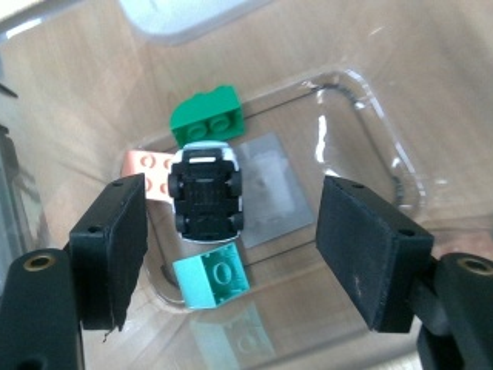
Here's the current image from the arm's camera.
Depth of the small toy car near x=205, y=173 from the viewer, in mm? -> 193
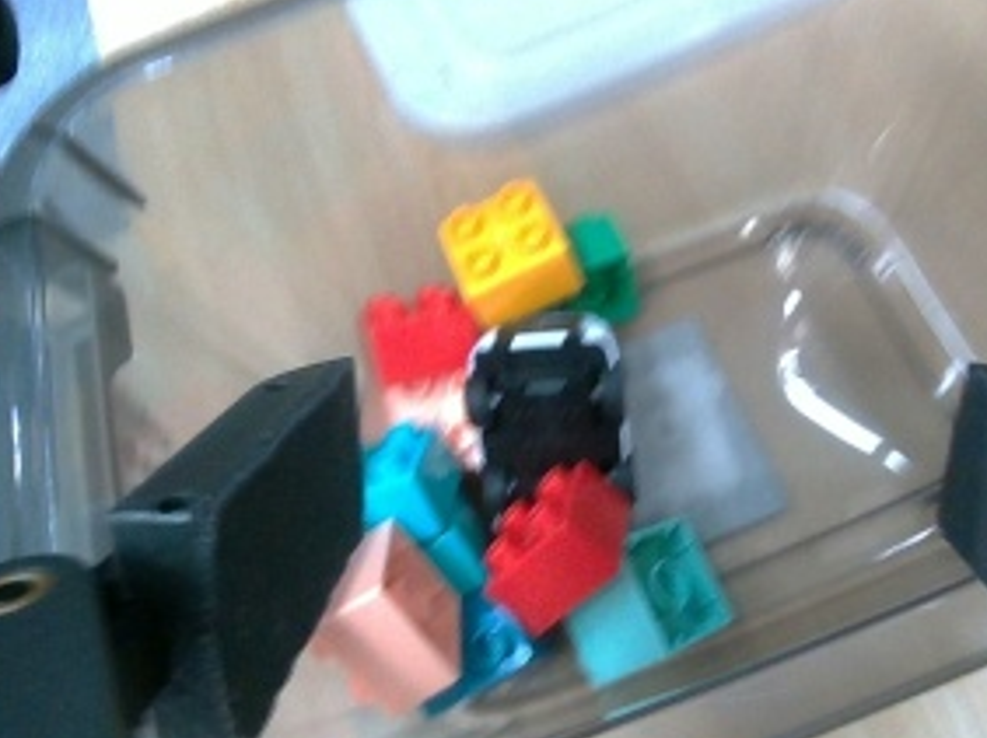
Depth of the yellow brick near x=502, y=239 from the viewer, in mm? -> 217
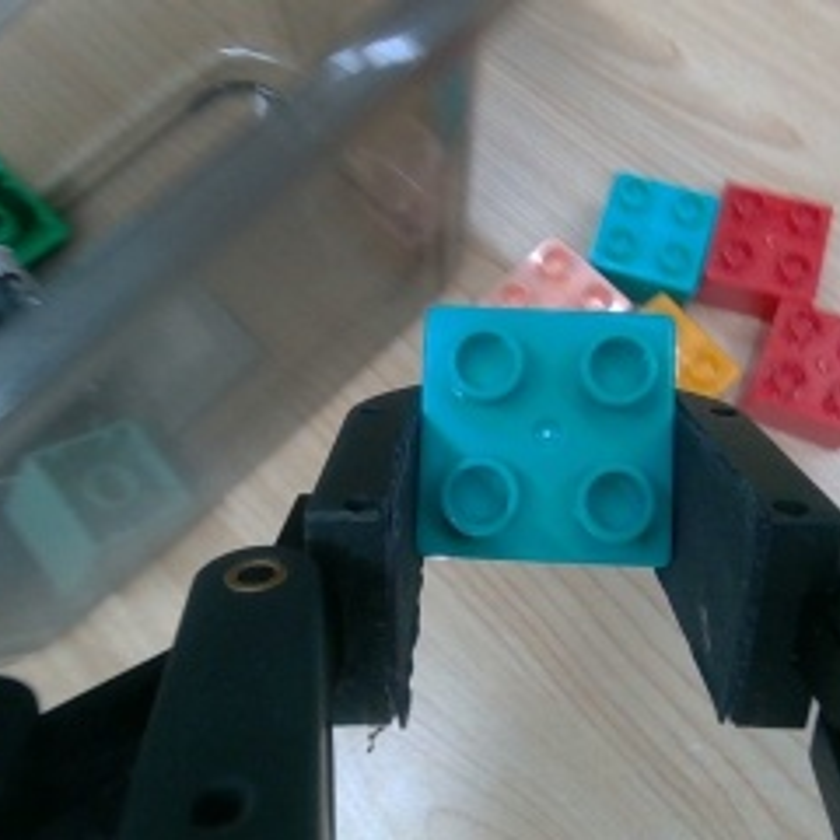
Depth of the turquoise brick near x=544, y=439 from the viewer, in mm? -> 99
